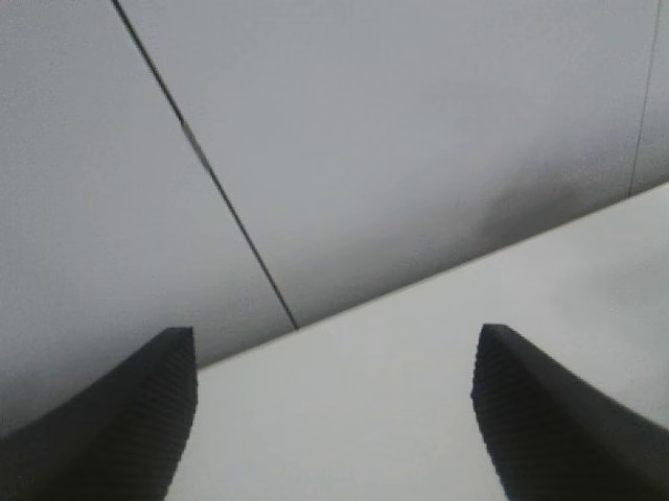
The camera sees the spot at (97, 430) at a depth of 7.8 cm.
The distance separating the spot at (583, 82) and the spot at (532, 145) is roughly 7.4 cm.
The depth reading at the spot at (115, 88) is 36.5 cm.
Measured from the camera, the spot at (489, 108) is 50.2 cm away.
